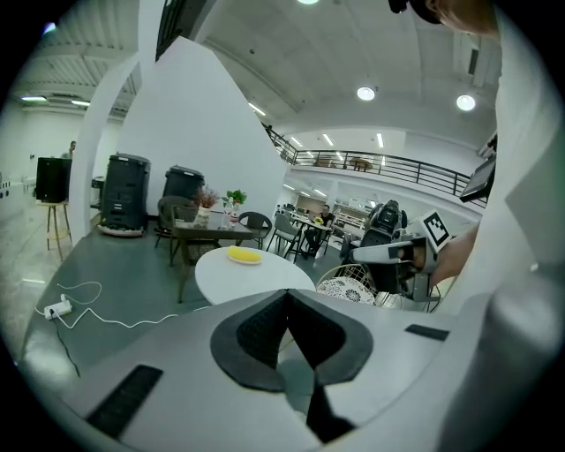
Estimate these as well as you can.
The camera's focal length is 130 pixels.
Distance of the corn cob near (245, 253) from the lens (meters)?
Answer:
Around 0.600m.
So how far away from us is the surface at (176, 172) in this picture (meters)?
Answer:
About 1.527m from the camera.
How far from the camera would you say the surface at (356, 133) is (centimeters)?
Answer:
444.2cm, roughly.
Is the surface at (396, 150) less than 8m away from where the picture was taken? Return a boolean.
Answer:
True
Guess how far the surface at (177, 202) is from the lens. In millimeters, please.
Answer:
Maybe 1371mm.
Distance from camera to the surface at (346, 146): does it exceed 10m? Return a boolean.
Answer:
False
